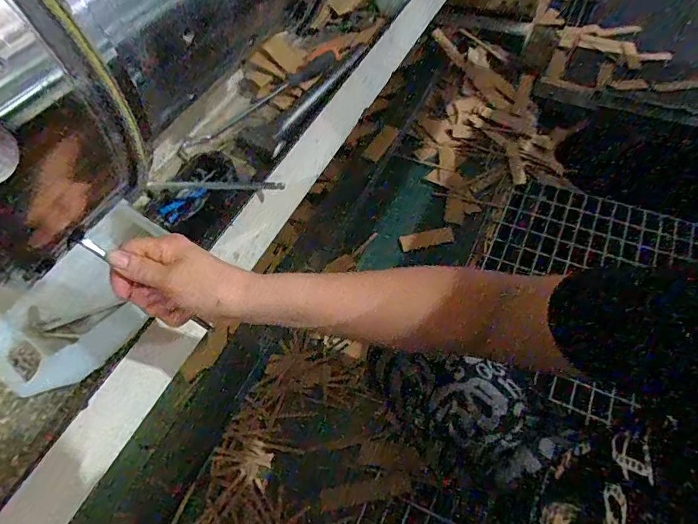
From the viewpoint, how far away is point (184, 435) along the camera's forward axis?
845 millimetres

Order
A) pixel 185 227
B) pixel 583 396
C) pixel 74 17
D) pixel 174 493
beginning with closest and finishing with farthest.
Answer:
pixel 74 17 < pixel 583 396 < pixel 185 227 < pixel 174 493

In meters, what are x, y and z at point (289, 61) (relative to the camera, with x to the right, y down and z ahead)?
(-0.108, -0.362, 0.808)

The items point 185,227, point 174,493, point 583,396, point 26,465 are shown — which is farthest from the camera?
point 174,493

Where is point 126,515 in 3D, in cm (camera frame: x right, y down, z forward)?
(-38.3, 43.5, 77.0)

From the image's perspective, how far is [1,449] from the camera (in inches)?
18.77

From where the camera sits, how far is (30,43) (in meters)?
0.250

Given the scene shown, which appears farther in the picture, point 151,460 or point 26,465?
point 151,460

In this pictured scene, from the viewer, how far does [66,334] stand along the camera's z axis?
1.812ft

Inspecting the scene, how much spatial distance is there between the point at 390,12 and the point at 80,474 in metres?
0.931

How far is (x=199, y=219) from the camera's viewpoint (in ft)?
2.017

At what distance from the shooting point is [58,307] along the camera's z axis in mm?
594

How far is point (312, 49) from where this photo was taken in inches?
34.54

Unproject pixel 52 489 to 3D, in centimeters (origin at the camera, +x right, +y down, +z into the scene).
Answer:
(-31.3, 24.0, 47.2)

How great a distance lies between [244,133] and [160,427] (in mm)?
563

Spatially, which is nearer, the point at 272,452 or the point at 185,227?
the point at 185,227

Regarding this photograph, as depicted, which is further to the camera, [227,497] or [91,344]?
[227,497]

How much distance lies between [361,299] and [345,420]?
1.776 ft

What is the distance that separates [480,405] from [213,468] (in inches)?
20.63

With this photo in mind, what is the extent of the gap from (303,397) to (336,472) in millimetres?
151

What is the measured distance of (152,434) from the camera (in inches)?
32.84

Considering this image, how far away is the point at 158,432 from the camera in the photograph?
0.837 meters

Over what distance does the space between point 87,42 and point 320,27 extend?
0.739m
